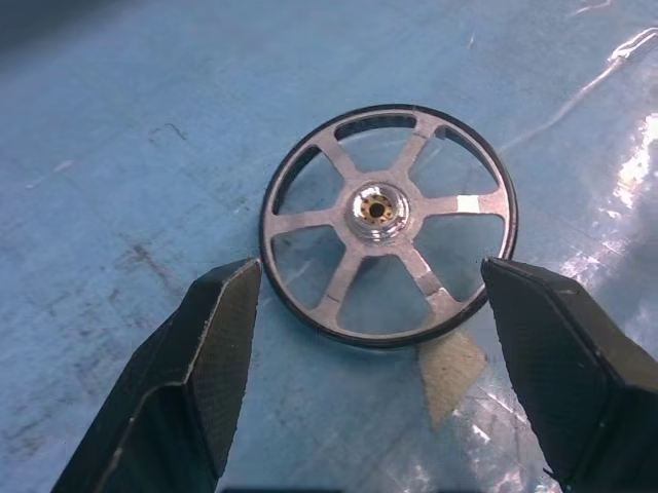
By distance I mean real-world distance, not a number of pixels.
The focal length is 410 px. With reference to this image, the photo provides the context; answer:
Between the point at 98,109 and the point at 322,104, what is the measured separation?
115mm

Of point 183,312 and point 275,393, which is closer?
point 183,312

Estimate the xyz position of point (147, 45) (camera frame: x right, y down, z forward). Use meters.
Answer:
(-0.106, -0.120, 0.234)

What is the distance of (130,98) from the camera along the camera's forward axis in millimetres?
208

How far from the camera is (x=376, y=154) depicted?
0.182 metres

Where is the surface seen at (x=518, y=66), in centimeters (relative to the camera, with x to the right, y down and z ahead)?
(10.0, -9.6, 20.9)

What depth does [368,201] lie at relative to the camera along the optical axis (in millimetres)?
130

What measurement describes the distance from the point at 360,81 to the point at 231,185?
9.1cm

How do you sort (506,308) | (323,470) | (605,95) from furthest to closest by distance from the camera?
(605,95) → (323,470) → (506,308)

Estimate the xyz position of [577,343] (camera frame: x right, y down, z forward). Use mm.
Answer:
(41, 16, 66)

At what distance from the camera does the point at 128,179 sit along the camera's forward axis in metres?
0.180

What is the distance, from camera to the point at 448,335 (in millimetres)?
137

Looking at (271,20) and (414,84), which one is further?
(271,20)

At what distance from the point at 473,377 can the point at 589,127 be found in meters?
0.134

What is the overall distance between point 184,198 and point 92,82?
0.106 m

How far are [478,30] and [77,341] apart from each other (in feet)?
0.827

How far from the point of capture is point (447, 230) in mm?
161

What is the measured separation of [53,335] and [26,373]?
0.014 metres

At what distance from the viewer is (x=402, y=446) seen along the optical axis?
12.2cm

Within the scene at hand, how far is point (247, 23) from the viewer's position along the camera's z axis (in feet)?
0.794

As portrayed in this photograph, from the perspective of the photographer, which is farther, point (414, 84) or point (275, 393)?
point (414, 84)

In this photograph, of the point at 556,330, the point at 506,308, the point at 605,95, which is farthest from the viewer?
the point at 605,95

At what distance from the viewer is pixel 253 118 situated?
19.6 cm
